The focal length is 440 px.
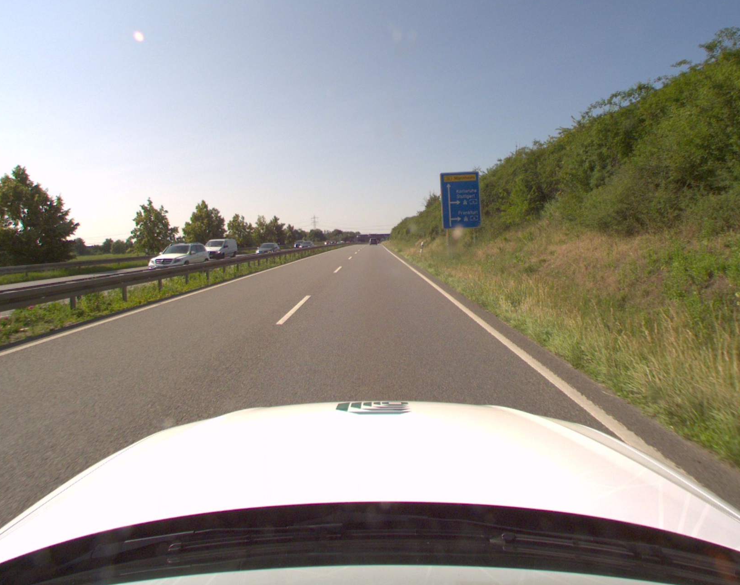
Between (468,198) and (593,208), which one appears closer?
(593,208)

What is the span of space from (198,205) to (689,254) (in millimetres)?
56781

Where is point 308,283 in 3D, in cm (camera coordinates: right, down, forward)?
(-211, -34, 1504)

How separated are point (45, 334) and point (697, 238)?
12026mm

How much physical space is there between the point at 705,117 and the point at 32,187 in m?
34.4

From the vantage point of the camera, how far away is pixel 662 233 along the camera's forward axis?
1048 cm

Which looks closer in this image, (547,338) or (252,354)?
(252,354)

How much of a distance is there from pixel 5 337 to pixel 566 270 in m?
13.3

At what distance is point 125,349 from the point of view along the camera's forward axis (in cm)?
635

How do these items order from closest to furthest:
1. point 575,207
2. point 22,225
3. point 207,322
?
1. point 207,322
2. point 575,207
3. point 22,225

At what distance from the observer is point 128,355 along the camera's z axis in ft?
19.7

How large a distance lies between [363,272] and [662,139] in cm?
1150

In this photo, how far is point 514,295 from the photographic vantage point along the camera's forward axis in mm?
9018

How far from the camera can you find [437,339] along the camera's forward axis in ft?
21.6

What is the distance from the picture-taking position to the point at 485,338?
662cm

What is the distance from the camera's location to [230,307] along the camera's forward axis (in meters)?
10.1

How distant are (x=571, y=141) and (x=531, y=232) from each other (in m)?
5.15

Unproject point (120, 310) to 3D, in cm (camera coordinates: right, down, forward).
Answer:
(-580, 38, 1033)

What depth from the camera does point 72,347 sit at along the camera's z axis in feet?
21.1

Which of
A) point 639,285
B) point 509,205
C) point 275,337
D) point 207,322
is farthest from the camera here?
point 509,205

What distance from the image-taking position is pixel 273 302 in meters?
10.6

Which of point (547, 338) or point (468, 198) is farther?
point (468, 198)

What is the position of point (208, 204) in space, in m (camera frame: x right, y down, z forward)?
(-21.59, -11.64, 57.48)
